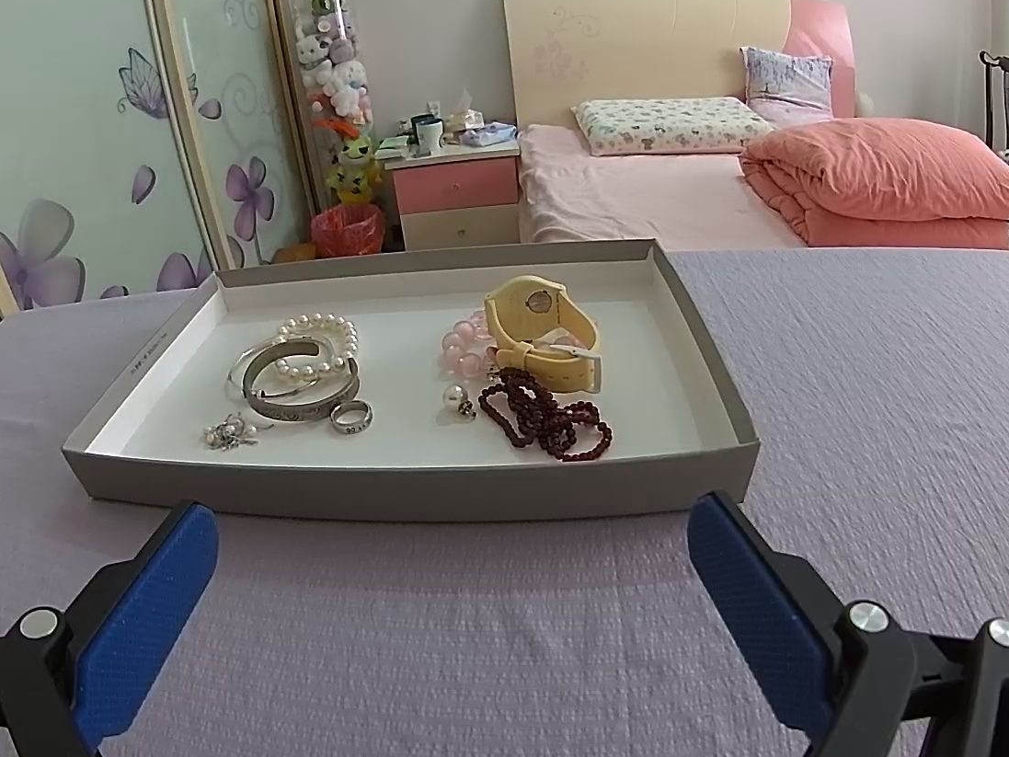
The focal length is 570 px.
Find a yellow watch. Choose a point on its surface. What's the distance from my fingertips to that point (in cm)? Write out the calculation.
Where the fingertips would meet: at (458, 493), depth ≈ 12.9 cm
Yellow watch: at (529, 306), depth ≈ 31.6 cm
Forward = object depth − fingertip depth = 31.6 − 12.9 = 18.7 cm
Right of the fingertips ≈ 4.1 cm
Down from the fingertips ≈ -5.3 cm
Total distance = √(forward² + right² + down²) = √(18.7² + 4.1² + (-5.3)²) = 19.9 cm
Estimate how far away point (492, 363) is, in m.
0.299
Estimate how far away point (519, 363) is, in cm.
27.3
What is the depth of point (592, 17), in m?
1.837
